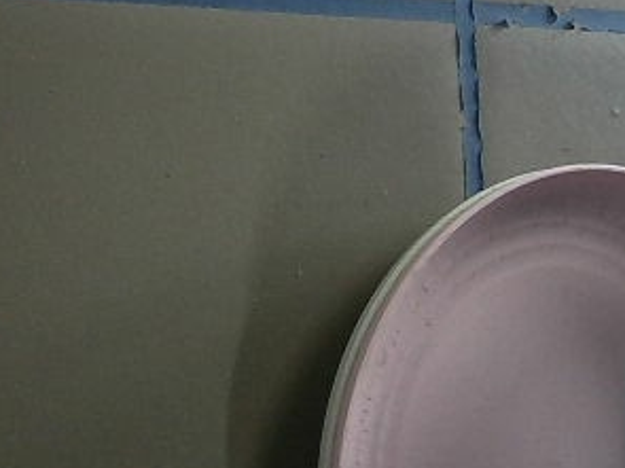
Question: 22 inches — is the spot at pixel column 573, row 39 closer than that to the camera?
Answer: yes

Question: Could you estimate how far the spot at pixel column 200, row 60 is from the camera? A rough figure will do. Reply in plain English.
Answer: The image puts the spot at pixel column 200, row 60 at a depth of 14 inches.

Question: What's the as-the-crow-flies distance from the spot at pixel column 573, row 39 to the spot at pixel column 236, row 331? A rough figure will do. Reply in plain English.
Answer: Straight-line distance, the spot at pixel column 573, row 39 to the spot at pixel column 236, row 331: 8 inches.

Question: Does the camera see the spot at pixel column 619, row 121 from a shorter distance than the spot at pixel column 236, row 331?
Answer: no

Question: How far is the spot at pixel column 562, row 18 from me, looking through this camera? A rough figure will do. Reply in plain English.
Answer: The spot at pixel column 562, row 18 has a depth from the camera of 17 inches.

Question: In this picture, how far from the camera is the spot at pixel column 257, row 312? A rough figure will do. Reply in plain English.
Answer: The spot at pixel column 257, row 312 has a depth from the camera of 14 inches.

